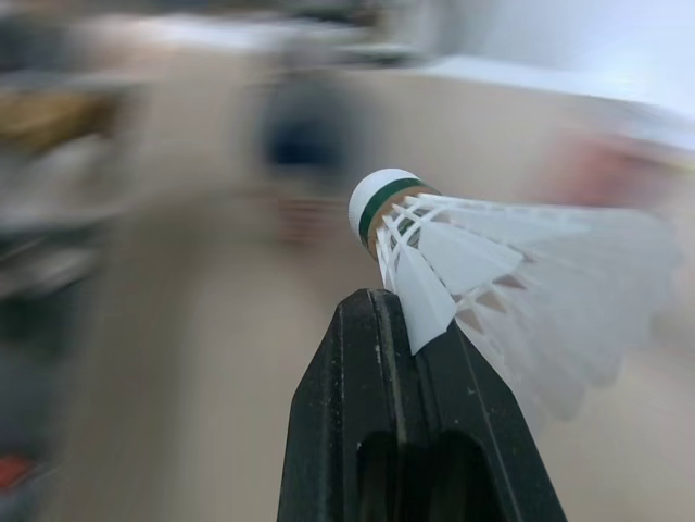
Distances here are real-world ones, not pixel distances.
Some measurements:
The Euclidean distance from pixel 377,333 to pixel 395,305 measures 0.8cm.
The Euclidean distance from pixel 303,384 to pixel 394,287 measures 2.9cm.
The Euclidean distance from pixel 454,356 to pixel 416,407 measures 1.0cm.
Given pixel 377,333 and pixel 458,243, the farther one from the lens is pixel 458,243.
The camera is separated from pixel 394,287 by 8.4cm.
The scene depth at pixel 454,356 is 6.5cm.
